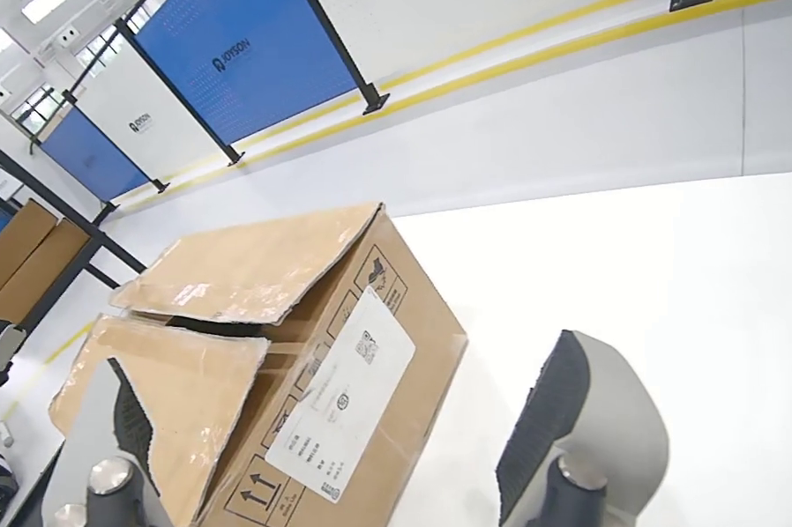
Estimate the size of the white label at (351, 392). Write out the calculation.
True span ≈ 12.3 cm
Opposite edges: (299, 482), (395, 319)
Span in the image = √((395 - 299)² + (482 - 319)²) = 189 px
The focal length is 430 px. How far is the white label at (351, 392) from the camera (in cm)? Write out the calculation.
Depth = focal length × true span / span in the image = 430 × 12.3 / 189 = 28.0 cm
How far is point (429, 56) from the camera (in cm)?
221.2
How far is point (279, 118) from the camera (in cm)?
281.1
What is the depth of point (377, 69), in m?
2.37
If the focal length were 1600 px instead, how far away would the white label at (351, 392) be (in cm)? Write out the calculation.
Depth = focal length × true span / span in the image = 1600 × 12.3 / 189 = 104.1 cm
